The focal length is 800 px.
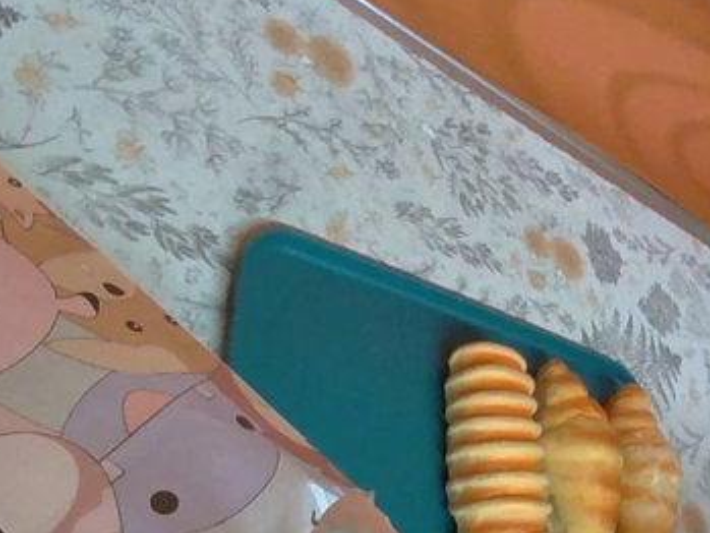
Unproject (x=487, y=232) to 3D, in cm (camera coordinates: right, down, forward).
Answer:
(10.3, -2.6, 61.2)

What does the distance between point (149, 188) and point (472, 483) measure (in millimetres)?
246

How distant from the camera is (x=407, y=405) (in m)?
0.486

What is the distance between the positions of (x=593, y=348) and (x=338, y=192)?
0.866ft

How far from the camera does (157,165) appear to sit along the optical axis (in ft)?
1.469

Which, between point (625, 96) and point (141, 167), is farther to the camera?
point (625, 96)

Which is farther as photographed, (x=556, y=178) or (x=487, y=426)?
(x=556, y=178)

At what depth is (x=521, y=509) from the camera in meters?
0.454

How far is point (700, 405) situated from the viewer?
0.720 meters

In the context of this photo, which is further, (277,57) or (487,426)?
(277,57)

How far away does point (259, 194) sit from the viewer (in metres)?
0.486

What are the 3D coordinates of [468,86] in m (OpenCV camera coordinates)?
(0.098, -0.153, 0.678)

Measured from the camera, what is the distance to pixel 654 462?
0.550 meters

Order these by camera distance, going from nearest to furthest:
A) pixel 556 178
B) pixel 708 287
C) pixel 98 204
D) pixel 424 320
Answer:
1. pixel 98 204
2. pixel 424 320
3. pixel 556 178
4. pixel 708 287

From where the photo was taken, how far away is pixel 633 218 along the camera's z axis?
0.771 metres

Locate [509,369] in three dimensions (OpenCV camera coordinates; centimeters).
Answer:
(9.8, 6.5, 49.6)

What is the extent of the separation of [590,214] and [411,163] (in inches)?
8.81

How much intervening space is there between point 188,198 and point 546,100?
42.5 centimetres

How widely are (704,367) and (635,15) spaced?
0.342m

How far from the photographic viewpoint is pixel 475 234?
60.1 cm

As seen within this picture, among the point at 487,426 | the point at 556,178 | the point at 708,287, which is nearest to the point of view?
the point at 487,426

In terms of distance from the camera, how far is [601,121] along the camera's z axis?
773mm

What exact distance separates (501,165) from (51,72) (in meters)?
0.362
